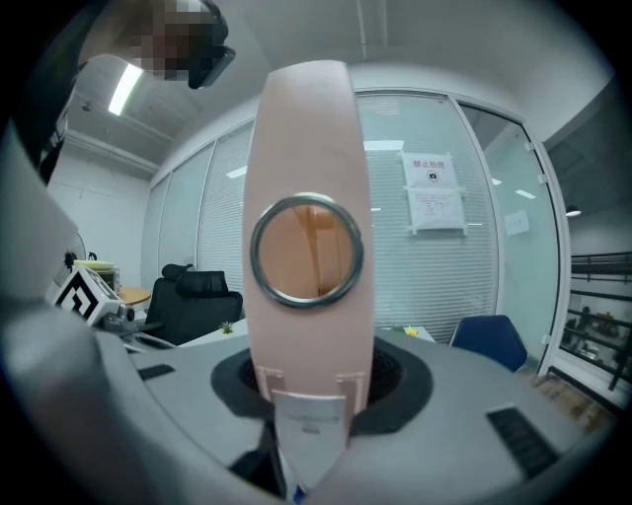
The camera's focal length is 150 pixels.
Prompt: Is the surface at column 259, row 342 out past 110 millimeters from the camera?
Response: no

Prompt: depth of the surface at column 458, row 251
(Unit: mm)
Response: 621 millimeters

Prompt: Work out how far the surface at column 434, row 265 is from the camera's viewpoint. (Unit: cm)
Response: 65.5 centimeters

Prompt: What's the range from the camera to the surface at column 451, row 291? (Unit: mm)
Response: 620 millimeters

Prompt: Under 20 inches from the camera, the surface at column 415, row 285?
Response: no

